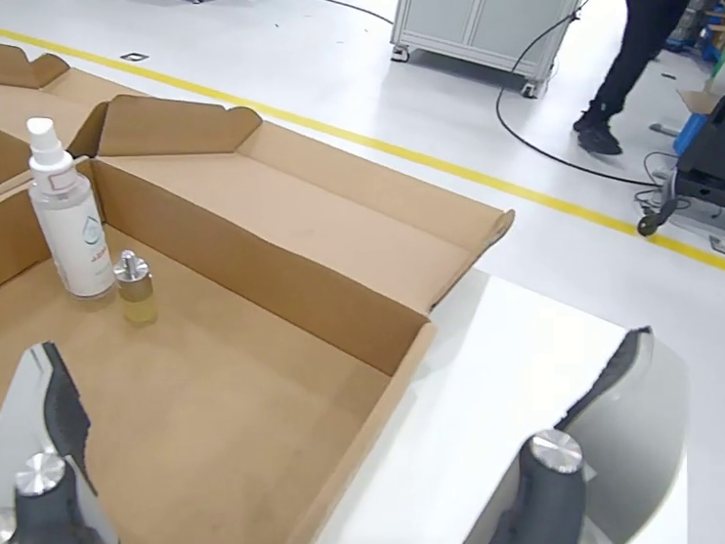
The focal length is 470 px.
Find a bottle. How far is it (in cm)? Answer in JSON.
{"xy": [63, 201], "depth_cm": 31.8}
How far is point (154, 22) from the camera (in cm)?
279.7
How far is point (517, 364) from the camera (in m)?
0.388
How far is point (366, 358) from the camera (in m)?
0.363
